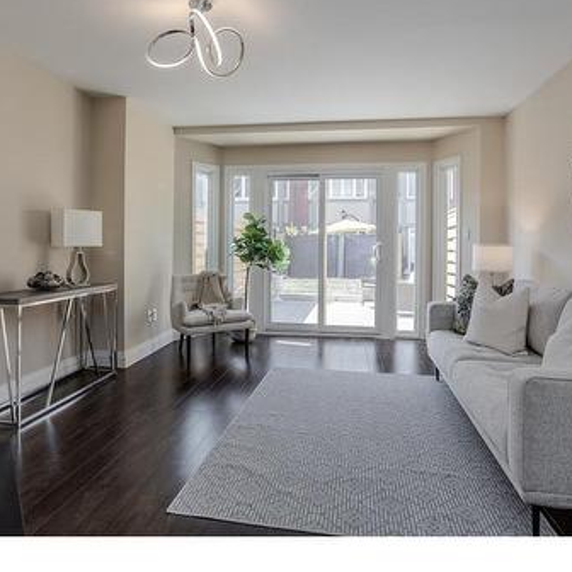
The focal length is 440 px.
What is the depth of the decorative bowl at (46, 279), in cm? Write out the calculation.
Opposite edges: (26, 281), (65, 281)
Actual span ≈ 27.3 cm
Apparent span = 65 − 26 = 39 px
Distance from the camera = focal length × actual span ÷ apparent span = 440 × 27.3 ÷ 39 = 308.0 cm
